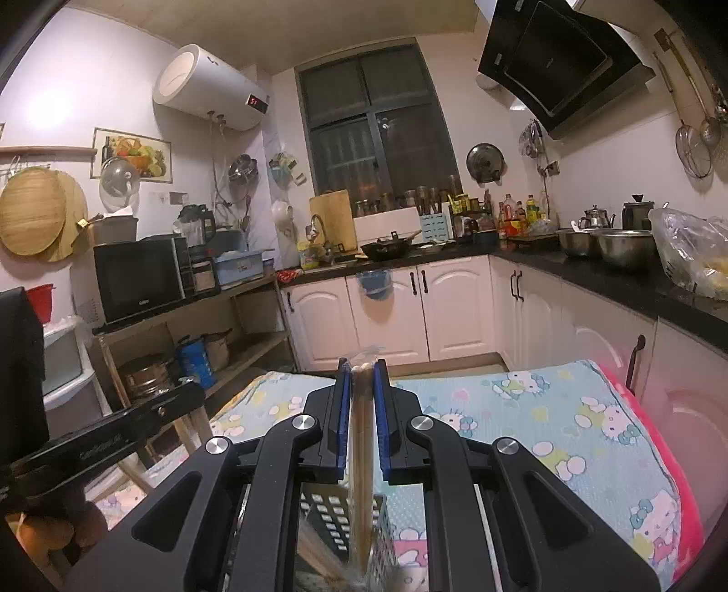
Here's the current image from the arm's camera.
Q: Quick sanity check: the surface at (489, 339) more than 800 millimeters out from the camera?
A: Yes.
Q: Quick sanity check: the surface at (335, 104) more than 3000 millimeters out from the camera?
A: No.
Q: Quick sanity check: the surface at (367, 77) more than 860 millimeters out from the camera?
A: Yes.
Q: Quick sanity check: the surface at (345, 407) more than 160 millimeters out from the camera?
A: No.
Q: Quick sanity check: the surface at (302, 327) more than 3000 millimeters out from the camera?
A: No.
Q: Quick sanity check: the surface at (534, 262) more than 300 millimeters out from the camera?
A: Yes.
